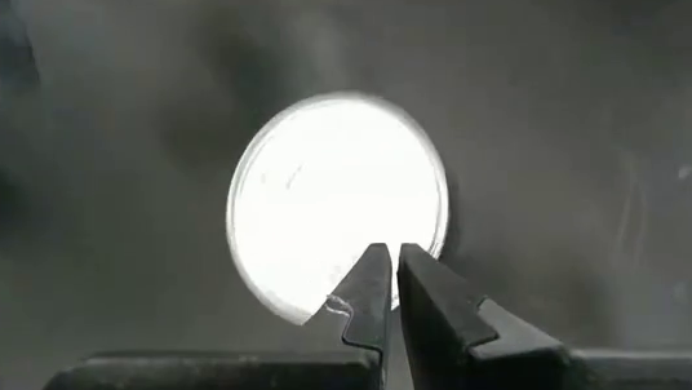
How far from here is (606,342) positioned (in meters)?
0.15

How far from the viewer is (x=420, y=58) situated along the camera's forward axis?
0.19 meters

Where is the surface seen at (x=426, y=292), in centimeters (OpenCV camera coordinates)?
(1.5, 1.8, 7.6)

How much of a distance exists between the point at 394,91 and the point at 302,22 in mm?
61

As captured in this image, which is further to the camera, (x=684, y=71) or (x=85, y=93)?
(x=85, y=93)

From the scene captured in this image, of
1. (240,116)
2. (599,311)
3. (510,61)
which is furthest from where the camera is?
(240,116)

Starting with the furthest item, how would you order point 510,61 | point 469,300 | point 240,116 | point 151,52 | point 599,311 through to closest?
point 151,52 > point 240,116 > point 510,61 > point 599,311 > point 469,300

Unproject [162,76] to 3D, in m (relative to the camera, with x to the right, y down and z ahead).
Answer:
(-0.099, -0.064, 0.230)

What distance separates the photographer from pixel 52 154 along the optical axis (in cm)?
24.5

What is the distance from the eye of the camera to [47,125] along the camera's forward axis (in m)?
0.25

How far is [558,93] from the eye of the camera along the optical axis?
172 mm

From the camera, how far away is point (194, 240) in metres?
0.21

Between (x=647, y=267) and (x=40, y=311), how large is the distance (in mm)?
293

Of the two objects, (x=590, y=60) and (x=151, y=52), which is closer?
(x=590, y=60)

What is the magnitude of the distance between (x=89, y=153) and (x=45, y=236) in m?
0.05

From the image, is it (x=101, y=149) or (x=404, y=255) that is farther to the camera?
(x=101, y=149)

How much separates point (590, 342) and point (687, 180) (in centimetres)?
7.2

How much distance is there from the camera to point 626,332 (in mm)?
154

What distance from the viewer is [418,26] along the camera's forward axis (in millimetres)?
193

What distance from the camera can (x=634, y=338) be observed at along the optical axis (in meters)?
0.15

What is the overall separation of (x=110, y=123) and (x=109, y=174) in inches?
1.15

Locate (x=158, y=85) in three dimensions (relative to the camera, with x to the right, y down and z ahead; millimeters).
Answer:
(-101, -59, 230)

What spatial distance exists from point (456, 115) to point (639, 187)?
77 millimetres
